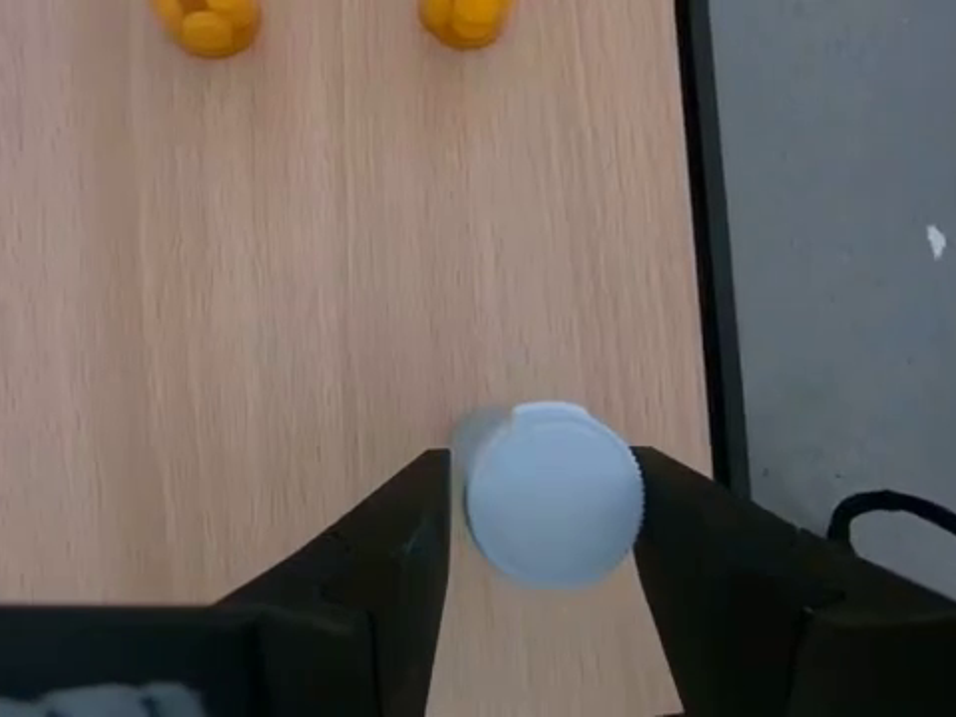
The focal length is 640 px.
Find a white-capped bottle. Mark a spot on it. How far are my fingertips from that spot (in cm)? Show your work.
Where the fingertips would meet: pixel (536, 470), depth ≈ 10.9 cm
White-capped bottle: pixel (554, 494), depth ≈ 9.9 cm
Ahead = object depth - fingertip depth = 9.9 - 10.9 = -1.0 cm
Right of the fingertips ≈ 0.2 cm
Down from the fingertips ≈ 0.2 cm
Straight-line distance = √(ahead² + right² + down²) = √((-1.0)² + 0.2² + 0.2²) = 1.0 cm
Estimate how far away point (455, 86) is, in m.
0.15
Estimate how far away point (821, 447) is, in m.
1.09
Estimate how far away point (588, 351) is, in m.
0.15
